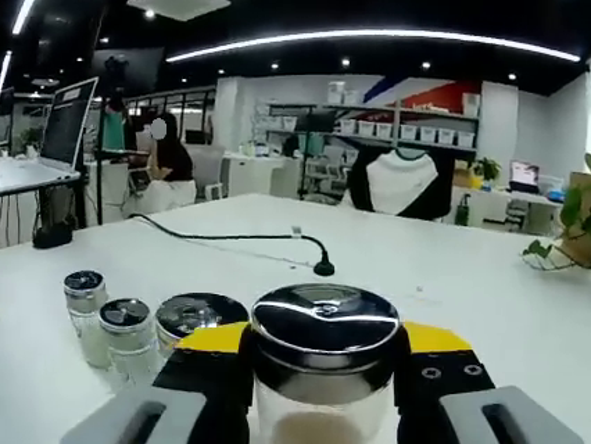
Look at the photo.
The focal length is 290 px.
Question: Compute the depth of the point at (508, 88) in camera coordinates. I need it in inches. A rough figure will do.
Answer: 140 inches.

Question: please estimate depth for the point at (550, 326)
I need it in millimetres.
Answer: 290 millimetres.

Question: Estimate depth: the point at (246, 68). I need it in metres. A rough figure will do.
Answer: 5.47 metres.

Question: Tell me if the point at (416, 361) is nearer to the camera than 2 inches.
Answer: No.

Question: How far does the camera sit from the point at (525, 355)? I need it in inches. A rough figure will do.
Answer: 10 inches.

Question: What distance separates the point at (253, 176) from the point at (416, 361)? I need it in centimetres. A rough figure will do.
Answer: 354 centimetres.

